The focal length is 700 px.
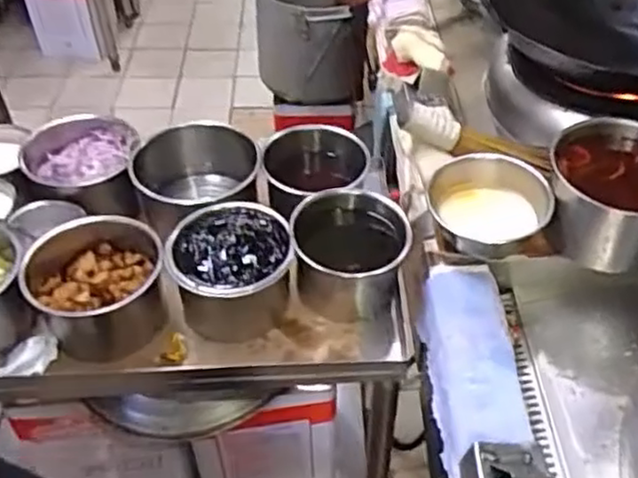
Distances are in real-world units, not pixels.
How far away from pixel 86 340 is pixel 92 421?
22.0cm

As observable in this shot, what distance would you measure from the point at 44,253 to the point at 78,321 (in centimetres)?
11.3

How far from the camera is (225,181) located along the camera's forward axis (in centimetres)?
108.7

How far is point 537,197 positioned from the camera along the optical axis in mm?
983

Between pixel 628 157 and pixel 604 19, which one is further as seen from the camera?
pixel 604 19

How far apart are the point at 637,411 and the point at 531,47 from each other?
2.132 feet

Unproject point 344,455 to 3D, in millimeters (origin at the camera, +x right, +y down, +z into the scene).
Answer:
(58, 456, 1500)

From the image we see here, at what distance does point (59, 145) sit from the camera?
1070 millimetres

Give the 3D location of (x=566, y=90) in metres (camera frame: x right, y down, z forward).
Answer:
(0.432, -0.259, 1.169)

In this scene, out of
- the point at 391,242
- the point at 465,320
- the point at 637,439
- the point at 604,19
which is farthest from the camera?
the point at 604,19

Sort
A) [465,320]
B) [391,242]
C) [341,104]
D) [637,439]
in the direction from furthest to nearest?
[341,104] → [391,242] → [465,320] → [637,439]

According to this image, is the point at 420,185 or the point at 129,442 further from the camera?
the point at 129,442

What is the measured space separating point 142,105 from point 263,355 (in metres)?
2.15

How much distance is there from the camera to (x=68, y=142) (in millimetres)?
1074

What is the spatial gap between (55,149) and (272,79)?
41.66 inches

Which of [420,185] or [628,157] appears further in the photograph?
[420,185]

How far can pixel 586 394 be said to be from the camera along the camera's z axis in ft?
2.84

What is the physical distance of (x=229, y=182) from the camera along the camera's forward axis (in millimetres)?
1086

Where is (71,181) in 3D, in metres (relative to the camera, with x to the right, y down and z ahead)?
(-0.339, -0.082, 1.024)

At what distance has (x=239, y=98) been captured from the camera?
282.5 centimetres

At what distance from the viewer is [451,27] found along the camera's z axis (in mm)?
1620

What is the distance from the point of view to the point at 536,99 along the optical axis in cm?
124.1

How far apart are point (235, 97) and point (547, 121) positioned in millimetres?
1803
